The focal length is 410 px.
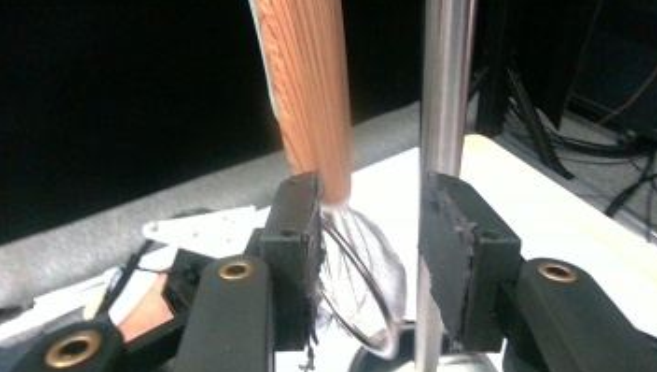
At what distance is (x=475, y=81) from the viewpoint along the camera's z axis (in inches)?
57.58

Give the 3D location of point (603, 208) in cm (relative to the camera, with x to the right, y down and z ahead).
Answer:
(88.3, 7.2, 128.6)

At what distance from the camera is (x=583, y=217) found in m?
0.476

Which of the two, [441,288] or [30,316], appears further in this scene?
[30,316]

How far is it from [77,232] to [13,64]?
0.685 meters

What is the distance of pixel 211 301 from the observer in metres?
0.061

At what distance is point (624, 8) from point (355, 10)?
84.1 cm

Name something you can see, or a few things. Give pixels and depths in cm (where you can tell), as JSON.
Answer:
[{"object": "wooden handle", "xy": [305, 68]}, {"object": "tall pole", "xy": [445, 105], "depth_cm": 14.7}]

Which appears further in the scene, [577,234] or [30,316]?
[30,316]

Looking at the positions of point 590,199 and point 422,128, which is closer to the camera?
point 422,128

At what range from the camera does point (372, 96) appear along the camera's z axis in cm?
155.5

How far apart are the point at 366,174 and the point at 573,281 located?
0.502 metres

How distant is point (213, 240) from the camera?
0.303 m

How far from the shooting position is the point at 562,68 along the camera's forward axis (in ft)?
4.350

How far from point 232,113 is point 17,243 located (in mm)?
930

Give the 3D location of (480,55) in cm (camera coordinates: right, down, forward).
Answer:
(55.2, -47.4, 146.6)

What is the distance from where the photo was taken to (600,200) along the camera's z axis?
131.1 cm

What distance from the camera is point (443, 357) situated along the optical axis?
35.8 cm
